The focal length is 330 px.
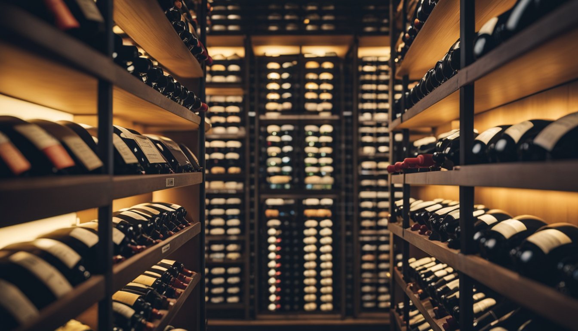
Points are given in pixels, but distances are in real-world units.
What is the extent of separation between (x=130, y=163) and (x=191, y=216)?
101 centimetres

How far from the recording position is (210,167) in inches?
131

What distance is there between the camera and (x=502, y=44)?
0.90 m

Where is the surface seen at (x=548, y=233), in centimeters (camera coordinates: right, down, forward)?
(69, 18, 89)

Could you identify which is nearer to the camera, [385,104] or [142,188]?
[142,188]

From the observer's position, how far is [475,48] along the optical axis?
1078 mm

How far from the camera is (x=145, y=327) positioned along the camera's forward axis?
1204 millimetres

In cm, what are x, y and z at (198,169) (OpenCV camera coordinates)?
(-55, 3, 203)

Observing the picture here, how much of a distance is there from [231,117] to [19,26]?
276cm

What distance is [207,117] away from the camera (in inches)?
135

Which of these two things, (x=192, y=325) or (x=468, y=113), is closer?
(x=468, y=113)

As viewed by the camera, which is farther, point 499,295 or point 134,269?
point 499,295

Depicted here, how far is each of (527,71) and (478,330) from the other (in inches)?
34.8

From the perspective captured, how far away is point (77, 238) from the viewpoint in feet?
3.29

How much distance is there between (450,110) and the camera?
1.72 metres

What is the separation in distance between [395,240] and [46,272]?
2.20 metres

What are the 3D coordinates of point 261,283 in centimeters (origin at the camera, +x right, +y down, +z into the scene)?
(-28, 120, 337)

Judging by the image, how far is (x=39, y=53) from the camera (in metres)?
0.72

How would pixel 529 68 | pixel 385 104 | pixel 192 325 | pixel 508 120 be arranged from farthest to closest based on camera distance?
pixel 385 104, pixel 192 325, pixel 508 120, pixel 529 68

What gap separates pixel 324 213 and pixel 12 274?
9.14 feet

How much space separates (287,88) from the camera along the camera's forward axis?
133 inches

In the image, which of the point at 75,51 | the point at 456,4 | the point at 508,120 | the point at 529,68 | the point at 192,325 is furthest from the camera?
the point at 192,325

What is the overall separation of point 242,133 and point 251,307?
5.64 ft
